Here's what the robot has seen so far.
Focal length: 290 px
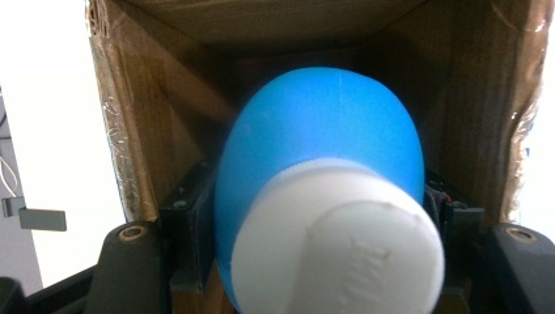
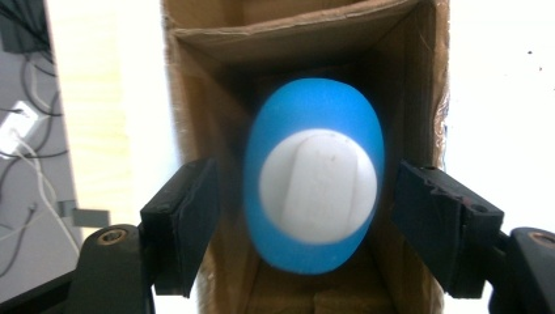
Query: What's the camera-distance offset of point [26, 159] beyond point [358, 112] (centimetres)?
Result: 97.6 centimetres.
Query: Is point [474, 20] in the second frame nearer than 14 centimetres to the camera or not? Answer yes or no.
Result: No.
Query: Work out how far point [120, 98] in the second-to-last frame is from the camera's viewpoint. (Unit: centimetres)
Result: 6.6 centimetres.
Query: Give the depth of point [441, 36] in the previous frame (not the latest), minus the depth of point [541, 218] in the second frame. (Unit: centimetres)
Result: -17.3 centimetres.
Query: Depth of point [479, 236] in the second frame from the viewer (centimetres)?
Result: 6.4 centimetres.
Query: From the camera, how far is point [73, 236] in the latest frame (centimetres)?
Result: 108.8 centimetres.
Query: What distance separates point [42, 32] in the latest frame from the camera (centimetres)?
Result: 97.0 centimetres.
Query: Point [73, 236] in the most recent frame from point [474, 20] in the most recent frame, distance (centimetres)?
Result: 134.5 centimetres.
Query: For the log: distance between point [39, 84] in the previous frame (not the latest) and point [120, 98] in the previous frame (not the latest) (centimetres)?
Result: 26.2 centimetres.
